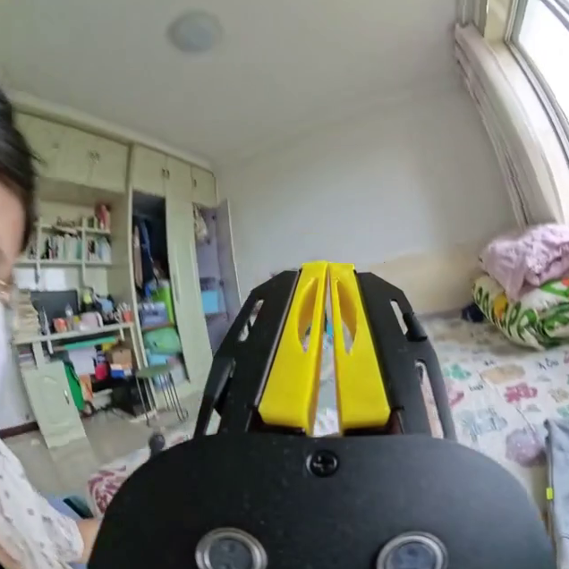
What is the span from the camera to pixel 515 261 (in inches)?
57.57

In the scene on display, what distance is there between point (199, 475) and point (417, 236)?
3221 mm

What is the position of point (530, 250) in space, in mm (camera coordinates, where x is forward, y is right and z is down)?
(1350, 1901, -257)

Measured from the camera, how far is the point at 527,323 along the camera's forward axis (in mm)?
1257

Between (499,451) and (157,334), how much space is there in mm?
4187

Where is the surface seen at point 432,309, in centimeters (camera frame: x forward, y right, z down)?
(269.2, 177.0, 32.1)

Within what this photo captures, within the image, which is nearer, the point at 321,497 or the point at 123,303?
the point at 321,497

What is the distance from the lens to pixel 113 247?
3.387 metres

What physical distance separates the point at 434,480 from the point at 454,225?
3.237 meters

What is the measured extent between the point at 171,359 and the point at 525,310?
15.059 feet

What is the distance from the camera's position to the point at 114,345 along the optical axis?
336.6cm

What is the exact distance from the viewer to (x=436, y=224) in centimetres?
261.4

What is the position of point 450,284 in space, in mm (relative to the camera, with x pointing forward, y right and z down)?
(2572, 1956, 6)

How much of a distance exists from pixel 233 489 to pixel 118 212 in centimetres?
420.3

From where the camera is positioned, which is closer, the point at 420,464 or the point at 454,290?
the point at 420,464

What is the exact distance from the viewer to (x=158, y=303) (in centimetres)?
366.0

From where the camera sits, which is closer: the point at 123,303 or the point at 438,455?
the point at 438,455

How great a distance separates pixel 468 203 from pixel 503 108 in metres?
1.199

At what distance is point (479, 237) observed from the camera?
233.4 centimetres

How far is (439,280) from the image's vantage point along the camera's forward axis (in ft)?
8.672

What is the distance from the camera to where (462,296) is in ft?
8.143
